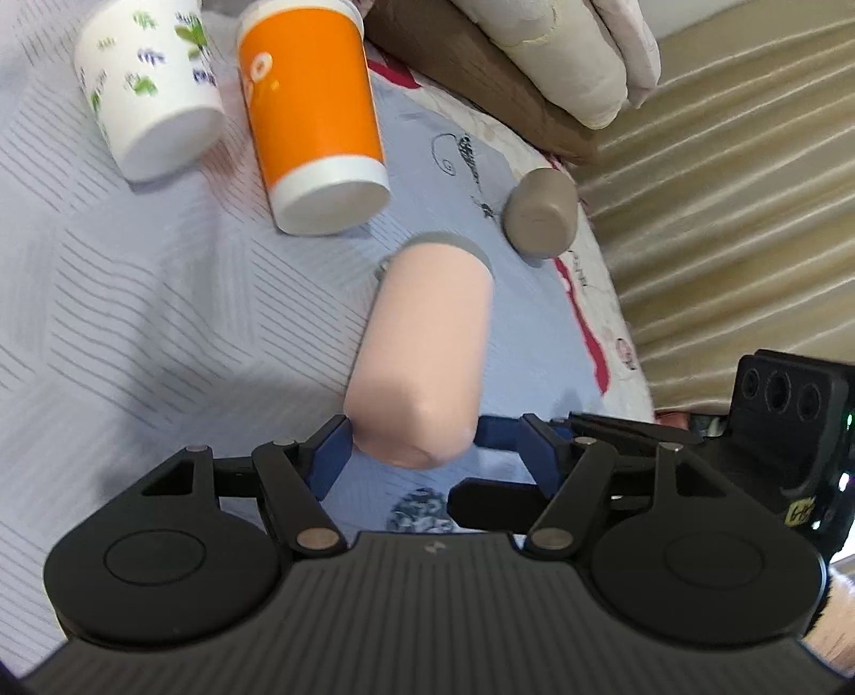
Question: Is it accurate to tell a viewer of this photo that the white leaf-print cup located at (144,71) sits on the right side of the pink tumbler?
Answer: no

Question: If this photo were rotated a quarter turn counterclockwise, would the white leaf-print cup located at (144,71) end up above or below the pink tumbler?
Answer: below

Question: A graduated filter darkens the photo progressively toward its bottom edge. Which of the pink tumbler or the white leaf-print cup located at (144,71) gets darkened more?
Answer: the pink tumbler

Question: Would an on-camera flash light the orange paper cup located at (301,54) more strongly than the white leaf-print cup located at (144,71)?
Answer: no

